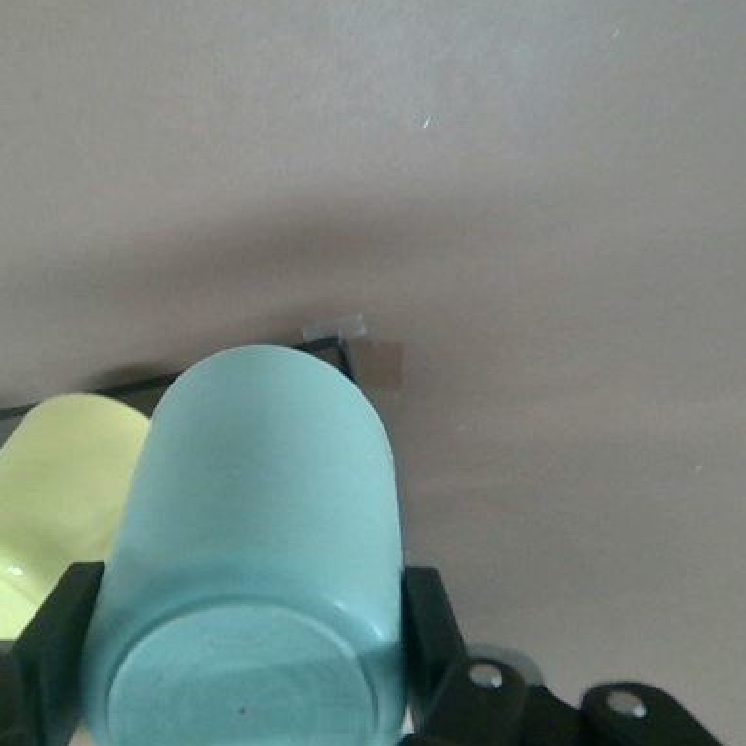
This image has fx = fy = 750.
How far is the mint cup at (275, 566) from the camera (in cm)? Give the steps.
Actual size ≈ 5.7 cm
Edges: (106, 566), (401, 566)
Apparent size = 401 - 106 = 295 px
Distance from the camera = focal length · actual size / apparent size = 750 · 5.7 / 295 = 14.5 cm
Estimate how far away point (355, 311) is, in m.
0.359
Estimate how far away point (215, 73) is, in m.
0.333
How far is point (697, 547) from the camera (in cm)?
38.4
